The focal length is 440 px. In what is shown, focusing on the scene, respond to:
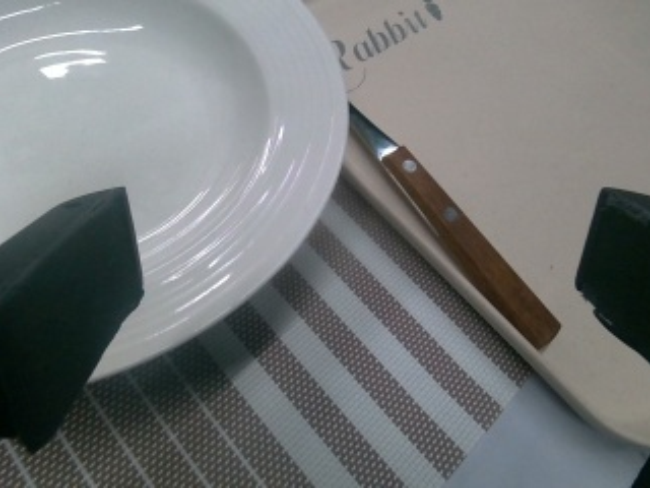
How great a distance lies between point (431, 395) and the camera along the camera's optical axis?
160 mm

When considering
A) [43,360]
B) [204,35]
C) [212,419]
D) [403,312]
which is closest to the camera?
[43,360]

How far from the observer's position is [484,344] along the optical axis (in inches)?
6.76

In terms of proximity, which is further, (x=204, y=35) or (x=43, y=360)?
(x=204, y=35)

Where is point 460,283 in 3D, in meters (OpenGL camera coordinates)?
(0.055, -0.016, -0.177)

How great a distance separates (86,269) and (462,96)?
0.675 ft

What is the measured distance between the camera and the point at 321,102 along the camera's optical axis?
0.562ft

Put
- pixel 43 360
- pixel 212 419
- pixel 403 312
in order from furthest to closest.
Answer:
1. pixel 403 312
2. pixel 212 419
3. pixel 43 360

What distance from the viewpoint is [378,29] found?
0.240 m

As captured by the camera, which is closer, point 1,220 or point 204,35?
point 1,220

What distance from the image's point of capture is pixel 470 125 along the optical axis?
0.218 metres

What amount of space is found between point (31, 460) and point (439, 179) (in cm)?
18.5

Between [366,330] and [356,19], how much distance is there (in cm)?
17.3

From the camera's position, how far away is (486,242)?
177 mm

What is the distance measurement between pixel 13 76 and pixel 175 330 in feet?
0.474

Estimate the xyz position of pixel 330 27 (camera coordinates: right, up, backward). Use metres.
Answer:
(0.003, 0.117, -0.236)

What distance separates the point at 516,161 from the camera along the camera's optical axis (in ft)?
0.692

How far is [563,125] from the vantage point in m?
0.225

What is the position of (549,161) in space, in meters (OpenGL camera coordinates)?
(0.110, 0.040, -0.213)

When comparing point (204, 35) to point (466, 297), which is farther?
point (204, 35)

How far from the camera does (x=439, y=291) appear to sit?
17.9 centimetres

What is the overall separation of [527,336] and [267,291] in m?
0.101

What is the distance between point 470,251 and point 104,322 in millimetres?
138
